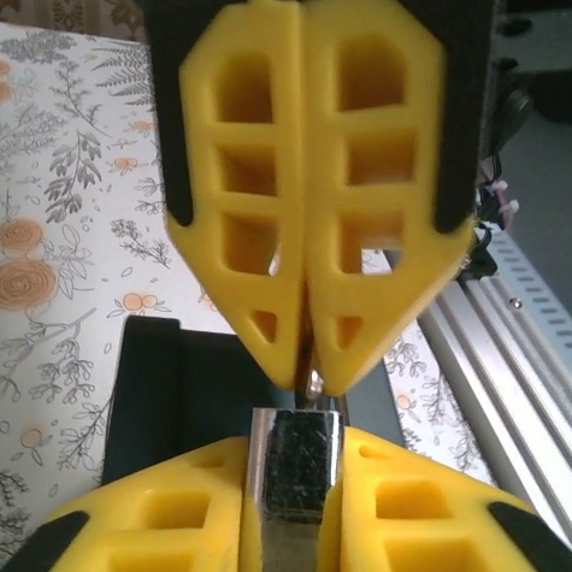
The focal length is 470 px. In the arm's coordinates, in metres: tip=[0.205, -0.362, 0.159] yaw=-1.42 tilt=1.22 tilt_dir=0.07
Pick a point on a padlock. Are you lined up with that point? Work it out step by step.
Padlock: pixel (298, 513)
Going straight down, the gripper lands at: (286, 455)
Offset right in the picture ≈ -0.001 m
Offset up in the picture ≈ -0.016 m
Picture right, in the arm's axes = (cos(yaw), sin(yaw)) = (cos(-1.42), sin(-1.42)) = (0.150, -0.989)
Picture up, in the arm's axes = (-sin(yaw), cos(yaw)) = (0.989, 0.150)
Move = offset right × picture right + offset up × picture up = -0.001 × (0.150, -0.989) + (-0.016) × (0.989, 0.150) = (-0.016, -0.001) m
Target = tip + move = (0.205, -0.362) + (-0.016, -0.001) = (0.189, -0.363) m
Distance to move = √((-0.016)² + (-0.001)²) = 0.016 m
Lined up (within 0.02 m)? 0.016 < 0.02, so yes
